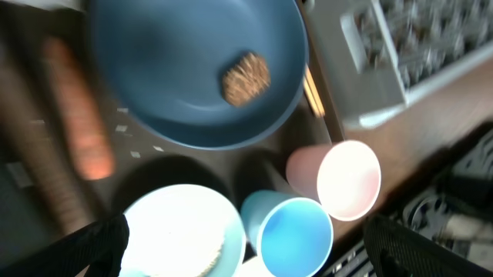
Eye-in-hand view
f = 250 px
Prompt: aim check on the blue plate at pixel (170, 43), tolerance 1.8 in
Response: Nope

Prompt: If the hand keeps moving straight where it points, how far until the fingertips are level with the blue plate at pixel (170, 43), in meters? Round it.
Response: The blue plate at pixel (170, 43): 0.21 m.

